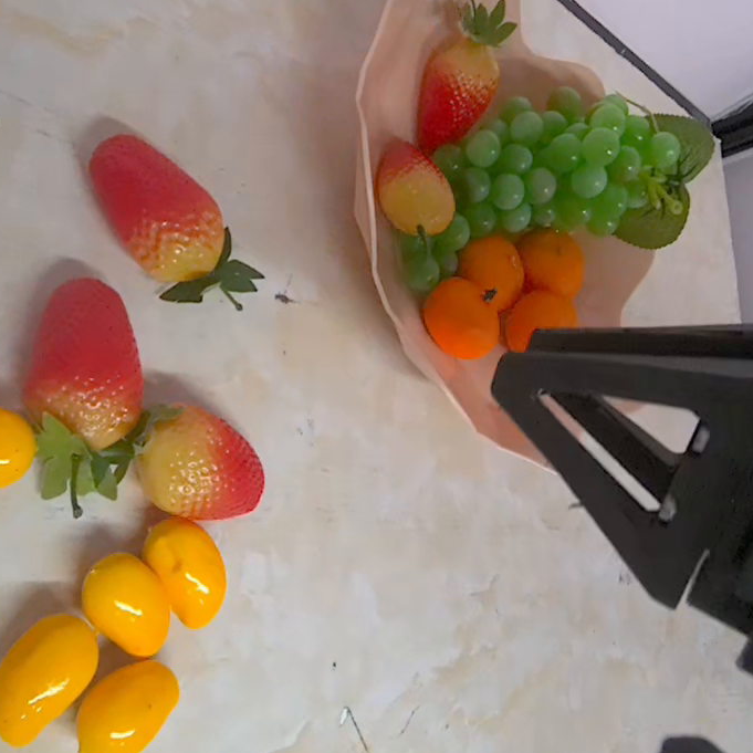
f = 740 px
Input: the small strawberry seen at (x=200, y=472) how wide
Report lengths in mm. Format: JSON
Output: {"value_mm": 36}
